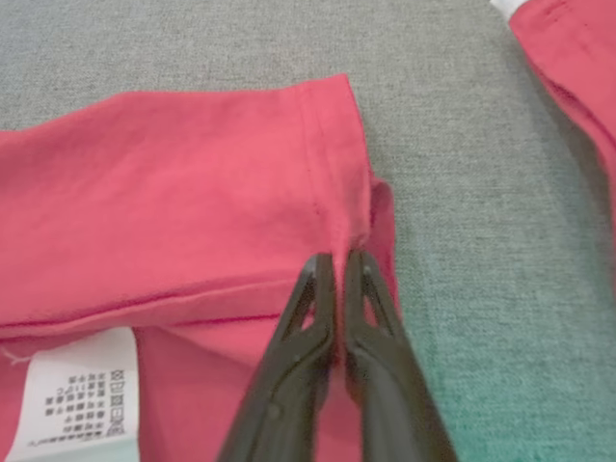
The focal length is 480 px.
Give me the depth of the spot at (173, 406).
11.6 centimeters.
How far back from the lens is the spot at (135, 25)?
21.3 centimeters.
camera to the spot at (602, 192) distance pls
14.1 centimeters.
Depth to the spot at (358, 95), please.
17.2 centimeters.
